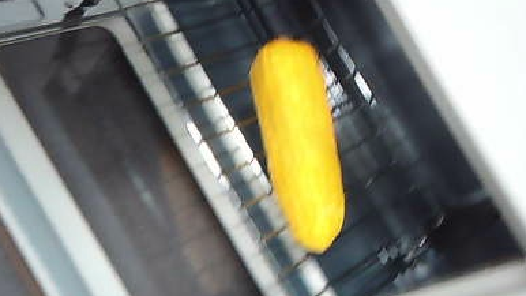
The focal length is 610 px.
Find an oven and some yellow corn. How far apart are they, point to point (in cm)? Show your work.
Oven: at (91, 94), depth ≈ 42.3 cm
Yellow corn: at (289, 87), depth ≈ 36.1 cm
Gap across the image ≈ 12.8 cm
Depth gap = 42.3 − 36.1 = 6.2 cm
Total distance = √(gap across the image² + depth gap²) = √(12.8² + 6.2²) = 14.2 cm
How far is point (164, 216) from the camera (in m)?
0.424
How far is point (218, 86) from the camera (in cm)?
40.6
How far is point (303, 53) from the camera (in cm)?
36.7
